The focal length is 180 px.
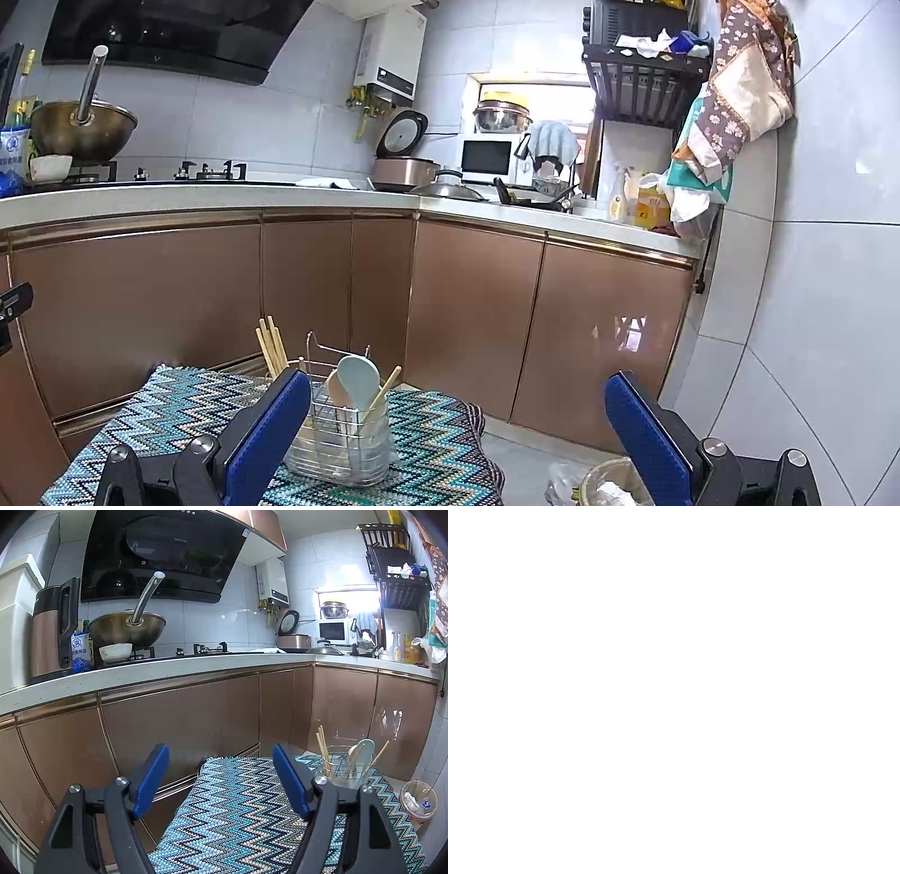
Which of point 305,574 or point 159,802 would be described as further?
point 305,574

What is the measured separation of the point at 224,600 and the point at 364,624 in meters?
1.11

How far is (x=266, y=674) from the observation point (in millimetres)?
724

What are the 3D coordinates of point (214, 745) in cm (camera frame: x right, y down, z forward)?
(-3.4, 18.5, 59.4)

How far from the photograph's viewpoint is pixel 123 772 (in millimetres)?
393

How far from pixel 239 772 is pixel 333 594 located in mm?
1806

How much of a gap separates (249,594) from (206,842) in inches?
64.60

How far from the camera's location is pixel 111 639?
504 mm

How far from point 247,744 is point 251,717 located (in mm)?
116

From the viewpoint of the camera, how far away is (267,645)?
1.60 meters

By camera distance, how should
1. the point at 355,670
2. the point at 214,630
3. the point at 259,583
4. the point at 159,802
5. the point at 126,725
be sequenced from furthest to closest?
the point at 259,583 > the point at 214,630 > the point at 355,670 > the point at 159,802 > the point at 126,725

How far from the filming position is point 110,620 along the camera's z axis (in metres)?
0.46

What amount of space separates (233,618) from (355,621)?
975 mm

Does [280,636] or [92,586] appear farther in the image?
[280,636]

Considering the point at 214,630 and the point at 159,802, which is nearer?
the point at 159,802

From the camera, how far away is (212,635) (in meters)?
1.21

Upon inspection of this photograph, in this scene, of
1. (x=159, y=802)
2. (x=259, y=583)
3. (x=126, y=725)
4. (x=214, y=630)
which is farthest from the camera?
(x=259, y=583)

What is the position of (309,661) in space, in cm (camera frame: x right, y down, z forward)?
(52.7, -19.4, 99.1)

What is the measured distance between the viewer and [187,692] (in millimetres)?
495

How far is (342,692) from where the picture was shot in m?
0.94

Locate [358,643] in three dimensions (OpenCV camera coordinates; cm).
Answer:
(114.4, -42.6, 114.6)

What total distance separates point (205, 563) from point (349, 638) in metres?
1.29

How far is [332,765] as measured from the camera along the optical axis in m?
0.31
